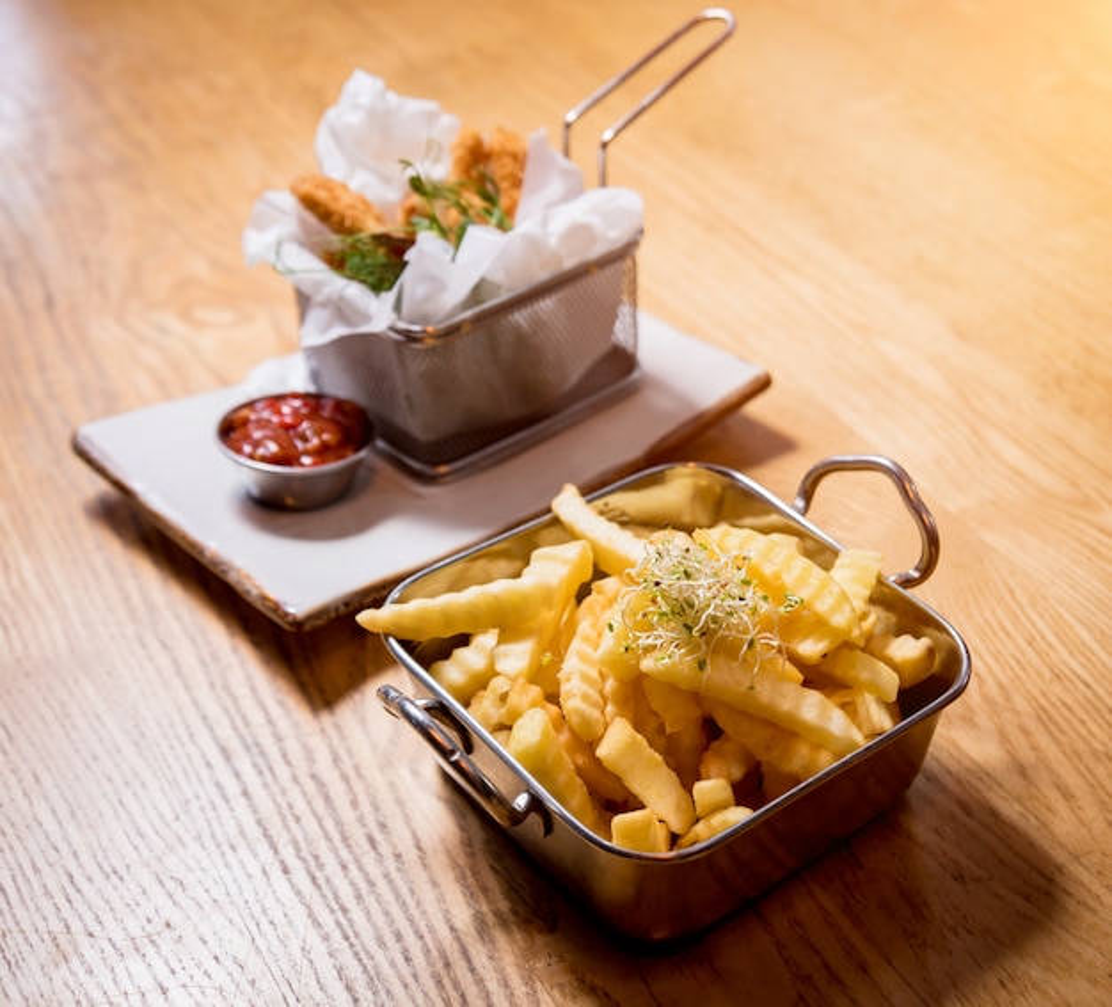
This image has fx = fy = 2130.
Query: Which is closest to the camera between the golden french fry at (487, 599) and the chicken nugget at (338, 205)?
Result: the golden french fry
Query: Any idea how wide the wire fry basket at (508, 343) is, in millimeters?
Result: 109 millimeters
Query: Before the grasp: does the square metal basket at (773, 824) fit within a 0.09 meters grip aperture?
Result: no
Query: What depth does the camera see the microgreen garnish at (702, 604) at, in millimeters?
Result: 573 millimeters
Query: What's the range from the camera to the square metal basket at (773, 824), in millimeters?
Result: 566 millimeters
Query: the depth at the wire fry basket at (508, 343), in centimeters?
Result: 76.4 centimeters
